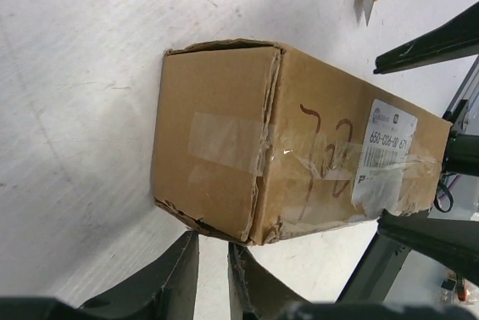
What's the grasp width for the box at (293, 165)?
Just about 6.8 cm.

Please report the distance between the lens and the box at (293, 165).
Depth: 12.3 cm.

